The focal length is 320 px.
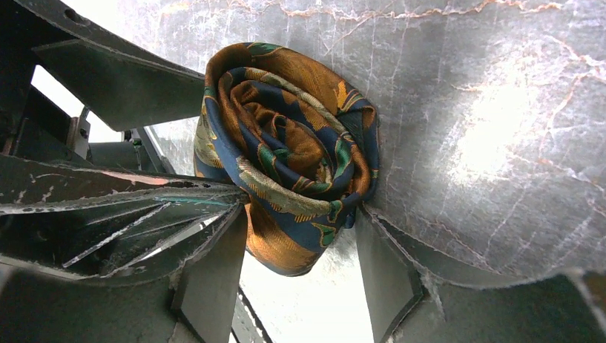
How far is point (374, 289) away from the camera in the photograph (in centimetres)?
10.9

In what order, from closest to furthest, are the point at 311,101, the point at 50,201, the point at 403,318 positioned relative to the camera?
1. the point at 403,318
2. the point at 50,201
3. the point at 311,101

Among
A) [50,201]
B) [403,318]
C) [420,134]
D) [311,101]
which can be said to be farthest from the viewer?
[311,101]

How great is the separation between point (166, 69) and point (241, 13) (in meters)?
0.087

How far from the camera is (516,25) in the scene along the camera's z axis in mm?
99

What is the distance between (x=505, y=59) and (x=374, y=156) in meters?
0.059

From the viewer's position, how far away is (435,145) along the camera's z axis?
4.83 inches

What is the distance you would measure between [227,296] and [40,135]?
0.365 ft

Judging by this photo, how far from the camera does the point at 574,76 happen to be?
89mm

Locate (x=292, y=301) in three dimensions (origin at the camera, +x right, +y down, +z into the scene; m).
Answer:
(-0.007, 0.084, 0.206)

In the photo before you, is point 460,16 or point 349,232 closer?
point 460,16

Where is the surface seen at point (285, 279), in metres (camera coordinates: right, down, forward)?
(-0.011, 0.070, 0.208)

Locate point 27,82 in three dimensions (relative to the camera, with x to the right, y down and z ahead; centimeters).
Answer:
(-12.0, -3.9, 13.9)

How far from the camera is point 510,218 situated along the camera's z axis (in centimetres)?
10.5

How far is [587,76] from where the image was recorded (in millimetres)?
87

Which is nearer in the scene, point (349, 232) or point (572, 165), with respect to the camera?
point (572, 165)

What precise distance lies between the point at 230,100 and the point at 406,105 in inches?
2.88

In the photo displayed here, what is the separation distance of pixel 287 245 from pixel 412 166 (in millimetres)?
62

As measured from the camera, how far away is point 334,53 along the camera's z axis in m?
0.157

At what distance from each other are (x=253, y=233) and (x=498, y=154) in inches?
3.96

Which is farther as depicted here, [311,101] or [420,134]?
[311,101]

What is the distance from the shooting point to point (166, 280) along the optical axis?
0.212ft

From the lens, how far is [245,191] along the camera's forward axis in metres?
0.140
